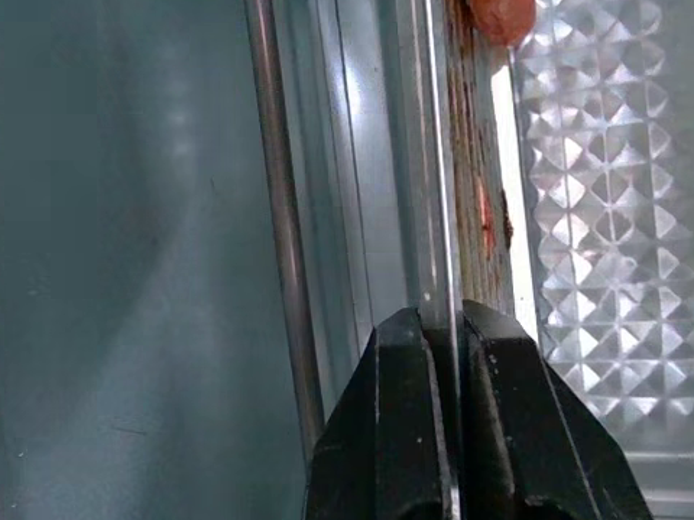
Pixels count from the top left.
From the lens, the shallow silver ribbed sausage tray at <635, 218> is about 19.9 centimeters away.
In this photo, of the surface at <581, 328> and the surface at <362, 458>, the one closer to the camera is the surface at <362, 458>.
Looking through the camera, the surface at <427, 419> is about 6.5 centimeters away.
